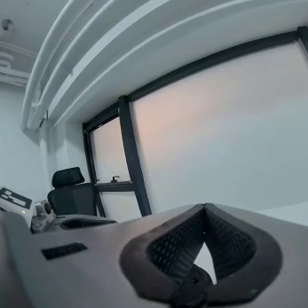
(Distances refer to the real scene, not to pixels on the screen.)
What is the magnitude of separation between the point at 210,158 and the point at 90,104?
4.421ft

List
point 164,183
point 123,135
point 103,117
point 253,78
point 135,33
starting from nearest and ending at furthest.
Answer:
point 253,78 < point 135,33 < point 164,183 < point 123,135 < point 103,117

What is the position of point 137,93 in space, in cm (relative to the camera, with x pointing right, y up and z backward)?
(-17.7, 57.1, -127.2)

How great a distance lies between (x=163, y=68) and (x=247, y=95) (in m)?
0.68

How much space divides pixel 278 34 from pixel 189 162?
47.30 inches

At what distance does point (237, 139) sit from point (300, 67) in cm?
71.4

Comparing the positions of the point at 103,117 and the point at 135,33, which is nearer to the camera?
the point at 135,33

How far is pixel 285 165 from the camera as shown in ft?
1.92

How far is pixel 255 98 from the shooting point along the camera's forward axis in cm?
66.7

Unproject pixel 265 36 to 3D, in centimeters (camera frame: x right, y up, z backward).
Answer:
(68.4, 82.6, -50.1)

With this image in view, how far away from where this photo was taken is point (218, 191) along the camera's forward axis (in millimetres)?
902

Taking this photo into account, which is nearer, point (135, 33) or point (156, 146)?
point (135, 33)

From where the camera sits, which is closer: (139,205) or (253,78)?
(253,78)

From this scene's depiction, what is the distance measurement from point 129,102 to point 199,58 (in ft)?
2.71

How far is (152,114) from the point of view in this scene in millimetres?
1214

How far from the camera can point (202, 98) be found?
90.8 centimetres

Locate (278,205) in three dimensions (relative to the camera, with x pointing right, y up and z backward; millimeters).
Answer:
(810, -393, -627)

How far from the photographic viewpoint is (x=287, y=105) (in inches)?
20.86

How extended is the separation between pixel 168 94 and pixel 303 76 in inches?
41.90

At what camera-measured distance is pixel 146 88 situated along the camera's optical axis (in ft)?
3.95

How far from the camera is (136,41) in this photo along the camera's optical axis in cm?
85.7

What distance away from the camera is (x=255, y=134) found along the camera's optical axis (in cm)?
69.7

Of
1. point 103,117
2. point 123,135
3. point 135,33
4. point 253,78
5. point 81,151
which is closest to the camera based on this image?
point 253,78
